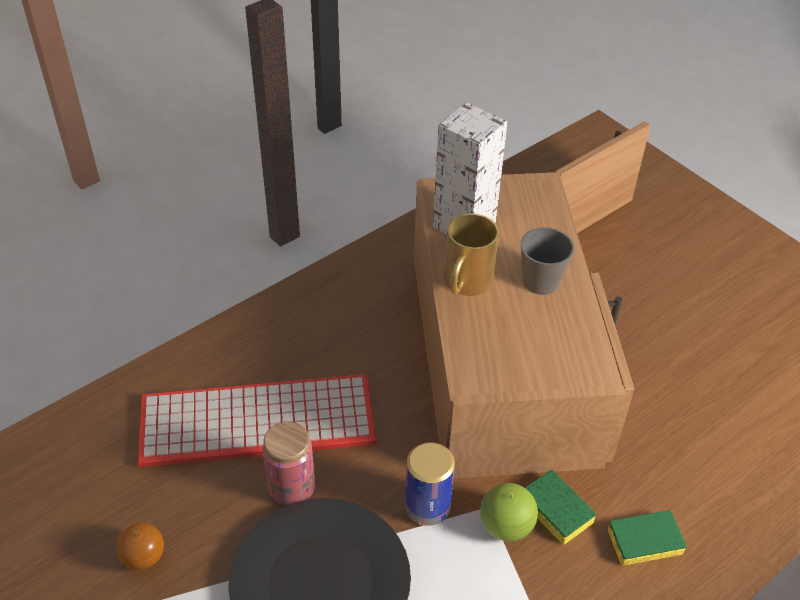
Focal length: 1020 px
Input: need distance the keyboard at (249,416) to the point at (118,99)
Tell me briefly.
Output: Approximately 198 centimeters.
Input: From the camera, how far is the box at (468,165)? Tell me briefly.
Output: The camera is 149 centimeters from the box at (468,165).
Input: Between the cup at (545,251) and the box at (468,165), how far is it? Tell me briefly.
Output: Somewhere around 18 centimeters.
Input: What's the depth of the jar at (288,463) in this frame? Tell me briefly.
Output: Roughly 141 centimeters from the viewpoint.
Input: From the jar at (288,463), how far is the point at (443,356)? Tell me briefly.
Output: Just about 26 centimeters.
Input: The point at (443,356) and the point at (118,99): how much farther off is the second one? Tell me briefly.
Output: 181 centimeters.
Input: How far do you reckon the point at (325,550) is from the point at (317,127)? Tell me briefly.
Output: About 195 centimeters, straight-line.
Input: Can you tell how far the keyboard at (249,416) is from the camera? Tell me briefly.
Output: It's 158 centimeters away.
